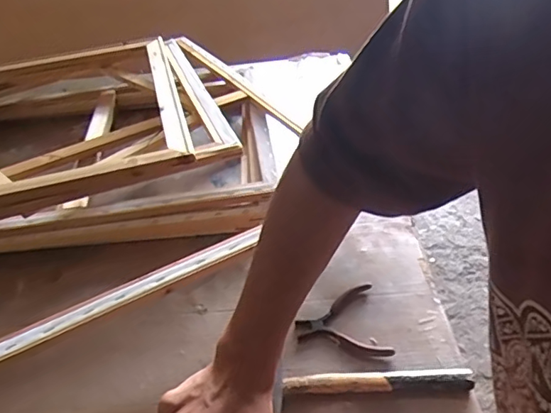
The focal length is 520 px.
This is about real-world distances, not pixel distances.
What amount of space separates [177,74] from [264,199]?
0.38 meters

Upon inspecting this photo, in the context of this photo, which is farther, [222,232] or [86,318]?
[222,232]

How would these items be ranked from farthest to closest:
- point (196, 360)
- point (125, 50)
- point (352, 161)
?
point (125, 50), point (196, 360), point (352, 161)

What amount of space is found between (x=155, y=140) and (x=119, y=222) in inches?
6.33

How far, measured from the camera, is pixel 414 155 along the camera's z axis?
372mm

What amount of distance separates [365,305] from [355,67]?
1.119 feet

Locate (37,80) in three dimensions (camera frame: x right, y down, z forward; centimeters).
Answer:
(-49.3, -26.2, 107.0)

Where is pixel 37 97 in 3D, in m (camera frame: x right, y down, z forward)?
(-0.499, -0.228, 1.080)

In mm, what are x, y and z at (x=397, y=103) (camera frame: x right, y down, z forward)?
(83, -70, 350)

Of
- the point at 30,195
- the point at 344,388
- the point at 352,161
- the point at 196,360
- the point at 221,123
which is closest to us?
the point at 352,161

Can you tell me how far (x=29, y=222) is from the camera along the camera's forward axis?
2.388 ft

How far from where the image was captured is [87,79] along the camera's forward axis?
3.727 ft

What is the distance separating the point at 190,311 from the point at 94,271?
17.5cm

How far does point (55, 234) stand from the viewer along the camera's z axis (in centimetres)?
73.0

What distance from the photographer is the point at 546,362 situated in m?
0.29

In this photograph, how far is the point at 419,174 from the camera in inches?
15.05

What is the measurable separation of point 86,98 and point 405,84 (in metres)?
0.90

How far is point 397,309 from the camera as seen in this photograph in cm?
61.8

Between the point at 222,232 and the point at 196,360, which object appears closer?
the point at 196,360

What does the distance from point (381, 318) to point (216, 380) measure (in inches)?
10.19

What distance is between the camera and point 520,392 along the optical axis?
34.4 centimetres

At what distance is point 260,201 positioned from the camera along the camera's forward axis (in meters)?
0.74
